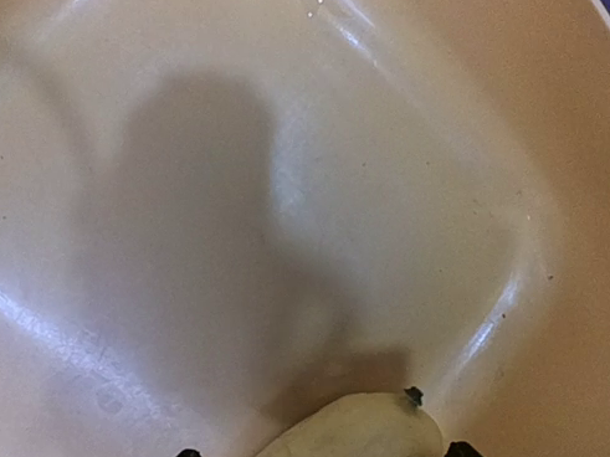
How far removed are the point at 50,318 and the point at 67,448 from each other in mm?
47

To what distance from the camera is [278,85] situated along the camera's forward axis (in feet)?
0.35

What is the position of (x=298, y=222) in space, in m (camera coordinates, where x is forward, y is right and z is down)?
(0.112, -0.002, -0.001)

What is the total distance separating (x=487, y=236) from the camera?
120mm

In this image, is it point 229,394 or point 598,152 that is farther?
point 229,394

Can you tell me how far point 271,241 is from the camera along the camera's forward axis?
0.366 ft

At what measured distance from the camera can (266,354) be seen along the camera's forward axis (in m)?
0.12

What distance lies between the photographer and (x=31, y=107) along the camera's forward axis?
9.4 centimetres

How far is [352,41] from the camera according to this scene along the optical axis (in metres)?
0.11

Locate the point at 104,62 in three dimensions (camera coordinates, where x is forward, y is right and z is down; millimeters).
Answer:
(96, -52, -44)

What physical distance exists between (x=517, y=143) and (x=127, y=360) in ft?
0.43

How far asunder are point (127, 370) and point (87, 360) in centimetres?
1.3

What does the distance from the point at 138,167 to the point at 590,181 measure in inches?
4.73

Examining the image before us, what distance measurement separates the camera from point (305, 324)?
0.12 metres

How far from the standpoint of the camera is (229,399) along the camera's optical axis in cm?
11.6

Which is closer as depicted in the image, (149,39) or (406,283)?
(149,39)

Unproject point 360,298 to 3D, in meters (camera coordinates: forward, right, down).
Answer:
(0.118, 0.016, 0.020)

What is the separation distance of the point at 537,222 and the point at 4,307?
0.16m

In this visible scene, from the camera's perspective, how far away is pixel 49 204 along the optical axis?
0.10 meters

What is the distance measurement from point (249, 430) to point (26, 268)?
0.08 metres
